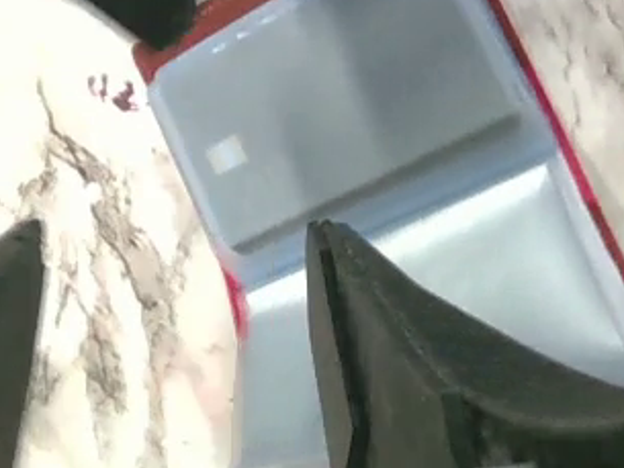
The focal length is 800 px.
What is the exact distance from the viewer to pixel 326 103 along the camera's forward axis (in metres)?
0.218

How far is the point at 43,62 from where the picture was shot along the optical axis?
10.44 inches

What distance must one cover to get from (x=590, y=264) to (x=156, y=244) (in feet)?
0.414

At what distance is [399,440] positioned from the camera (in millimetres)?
94

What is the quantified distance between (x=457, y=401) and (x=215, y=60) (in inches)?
6.75

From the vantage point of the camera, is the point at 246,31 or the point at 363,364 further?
the point at 246,31

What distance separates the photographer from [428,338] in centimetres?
9.4

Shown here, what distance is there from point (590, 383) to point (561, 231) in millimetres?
133

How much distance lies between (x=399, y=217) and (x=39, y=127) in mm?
131

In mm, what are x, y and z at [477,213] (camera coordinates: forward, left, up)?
(216, -43, 6)

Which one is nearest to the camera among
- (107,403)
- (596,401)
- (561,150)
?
(596,401)

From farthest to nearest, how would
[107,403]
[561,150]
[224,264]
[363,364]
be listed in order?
[107,403] > [224,264] > [561,150] > [363,364]

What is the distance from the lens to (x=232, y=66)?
0.226 meters

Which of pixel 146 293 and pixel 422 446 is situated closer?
pixel 422 446

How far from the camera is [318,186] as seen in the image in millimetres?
221

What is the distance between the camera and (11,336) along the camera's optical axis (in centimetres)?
12.0

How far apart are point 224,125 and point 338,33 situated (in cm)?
4.2

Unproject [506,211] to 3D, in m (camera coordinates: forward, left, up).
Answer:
(0.215, -0.049, 0.006)

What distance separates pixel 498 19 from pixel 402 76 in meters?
0.030

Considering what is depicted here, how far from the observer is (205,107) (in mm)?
229

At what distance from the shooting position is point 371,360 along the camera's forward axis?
0.358ft

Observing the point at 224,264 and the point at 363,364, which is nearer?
the point at 363,364

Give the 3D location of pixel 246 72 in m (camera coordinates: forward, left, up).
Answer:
(0.225, 0.019, 0.046)
